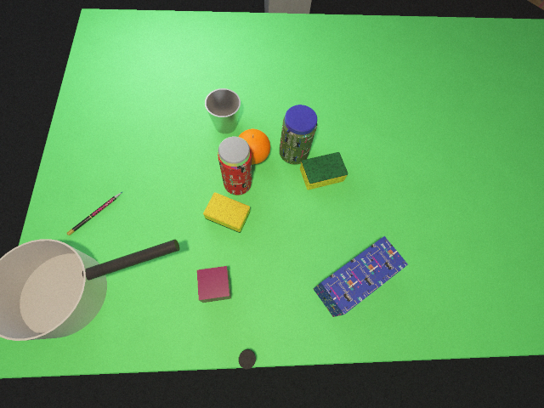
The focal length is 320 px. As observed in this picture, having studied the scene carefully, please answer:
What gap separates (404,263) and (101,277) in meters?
0.585

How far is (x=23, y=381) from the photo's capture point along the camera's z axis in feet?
3.836

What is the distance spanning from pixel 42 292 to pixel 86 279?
151 mm

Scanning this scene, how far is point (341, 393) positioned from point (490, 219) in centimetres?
85.6

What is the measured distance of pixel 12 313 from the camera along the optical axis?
0.594 metres

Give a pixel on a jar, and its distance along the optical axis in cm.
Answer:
[297, 133], 65.4 cm

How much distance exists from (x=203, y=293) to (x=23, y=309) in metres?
0.355

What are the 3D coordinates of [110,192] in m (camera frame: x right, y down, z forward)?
(-0.365, -0.026, 0.721)

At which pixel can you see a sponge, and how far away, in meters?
[323,170], 0.725 meters

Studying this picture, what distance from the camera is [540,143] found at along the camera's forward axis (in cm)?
83.3

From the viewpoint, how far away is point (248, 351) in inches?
23.10

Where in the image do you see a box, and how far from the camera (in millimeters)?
(359, 277), 589 millimeters

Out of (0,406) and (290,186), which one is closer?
(290,186)

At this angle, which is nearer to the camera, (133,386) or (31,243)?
(31,243)

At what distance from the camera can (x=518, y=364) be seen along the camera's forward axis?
1276 millimetres

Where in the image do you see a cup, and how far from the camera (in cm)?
(222, 107), 78.8 cm

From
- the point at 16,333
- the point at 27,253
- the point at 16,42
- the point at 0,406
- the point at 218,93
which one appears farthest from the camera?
the point at 16,42

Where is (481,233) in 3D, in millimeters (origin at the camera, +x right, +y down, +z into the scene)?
(478, 67, 730)

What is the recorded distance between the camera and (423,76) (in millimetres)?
899

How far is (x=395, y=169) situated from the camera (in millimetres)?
781

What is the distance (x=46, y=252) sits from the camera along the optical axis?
630 millimetres
